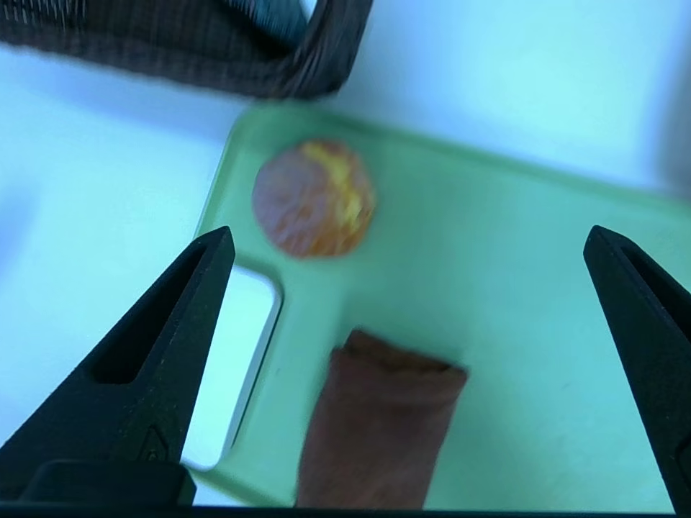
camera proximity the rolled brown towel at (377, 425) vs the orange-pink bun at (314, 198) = rolled brown towel
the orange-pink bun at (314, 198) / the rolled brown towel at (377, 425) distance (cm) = 13.1
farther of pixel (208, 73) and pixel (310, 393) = pixel (310, 393)
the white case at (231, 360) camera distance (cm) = 31.0
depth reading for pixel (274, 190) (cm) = 28.3
